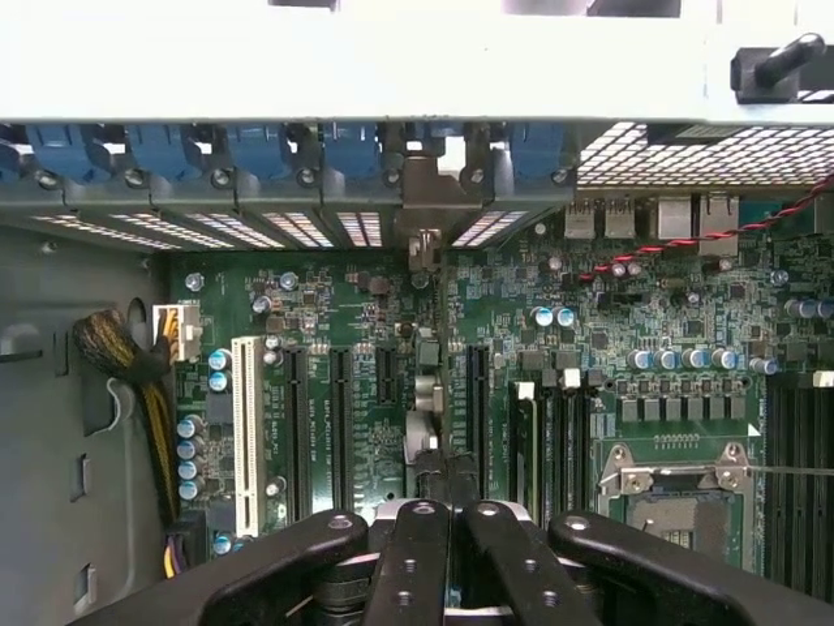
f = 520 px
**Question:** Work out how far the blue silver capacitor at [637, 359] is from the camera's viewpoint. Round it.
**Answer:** 23 cm.

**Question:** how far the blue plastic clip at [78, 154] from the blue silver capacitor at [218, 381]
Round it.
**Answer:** 13 cm.

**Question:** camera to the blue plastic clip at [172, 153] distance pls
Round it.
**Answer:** 11 cm.

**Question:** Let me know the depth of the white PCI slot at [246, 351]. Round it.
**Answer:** 22 cm.

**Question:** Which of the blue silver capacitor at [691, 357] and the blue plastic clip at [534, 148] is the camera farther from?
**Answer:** The blue silver capacitor.

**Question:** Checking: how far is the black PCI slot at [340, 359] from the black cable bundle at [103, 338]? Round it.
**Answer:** 10 cm.

